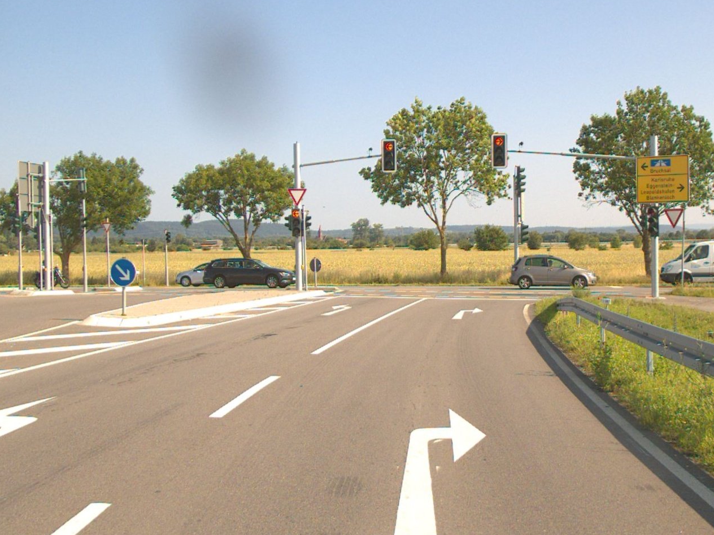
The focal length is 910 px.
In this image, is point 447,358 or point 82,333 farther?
point 82,333

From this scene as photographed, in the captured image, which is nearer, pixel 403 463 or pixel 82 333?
pixel 403 463

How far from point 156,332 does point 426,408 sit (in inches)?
416

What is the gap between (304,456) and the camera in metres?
7.06

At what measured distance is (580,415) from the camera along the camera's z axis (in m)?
8.93

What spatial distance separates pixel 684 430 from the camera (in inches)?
300

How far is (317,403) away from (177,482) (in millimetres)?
3444

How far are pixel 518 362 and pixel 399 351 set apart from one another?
2353 mm

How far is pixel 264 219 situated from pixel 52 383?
2158 inches

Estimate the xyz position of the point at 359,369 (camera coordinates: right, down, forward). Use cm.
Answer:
(4, 134, 1258)

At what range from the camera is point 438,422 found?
841 cm

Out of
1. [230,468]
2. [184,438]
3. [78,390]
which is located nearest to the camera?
[230,468]

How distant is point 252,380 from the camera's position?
11.4m

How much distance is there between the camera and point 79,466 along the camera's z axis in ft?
21.5

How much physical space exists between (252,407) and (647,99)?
5494 cm

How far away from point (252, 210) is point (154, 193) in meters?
10.8

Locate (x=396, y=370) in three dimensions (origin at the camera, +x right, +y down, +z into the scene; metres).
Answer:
(0.55, 1.36, 12.59)

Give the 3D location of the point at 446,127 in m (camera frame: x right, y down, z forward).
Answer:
(6.17, -9.21, 62.37)

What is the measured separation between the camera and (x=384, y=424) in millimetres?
8344

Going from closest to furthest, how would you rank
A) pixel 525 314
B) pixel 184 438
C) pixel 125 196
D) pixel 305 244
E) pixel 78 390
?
pixel 184 438, pixel 78 390, pixel 525 314, pixel 305 244, pixel 125 196

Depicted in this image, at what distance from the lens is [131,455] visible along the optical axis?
7.05 meters

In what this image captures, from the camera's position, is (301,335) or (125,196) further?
(125,196)

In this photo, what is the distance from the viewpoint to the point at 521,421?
864cm
